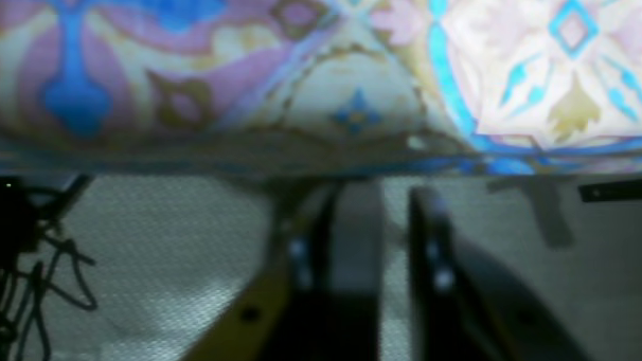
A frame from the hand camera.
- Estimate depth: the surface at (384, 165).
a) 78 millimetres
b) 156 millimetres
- b) 156 millimetres
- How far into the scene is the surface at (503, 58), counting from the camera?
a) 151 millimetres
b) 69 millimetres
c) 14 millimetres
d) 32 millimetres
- a) 151 millimetres
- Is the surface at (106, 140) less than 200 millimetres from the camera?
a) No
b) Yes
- b) Yes
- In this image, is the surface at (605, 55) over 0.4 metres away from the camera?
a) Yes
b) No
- b) No
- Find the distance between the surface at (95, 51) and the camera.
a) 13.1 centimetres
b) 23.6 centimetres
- a) 13.1 centimetres
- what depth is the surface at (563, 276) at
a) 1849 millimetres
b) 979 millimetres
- b) 979 millimetres
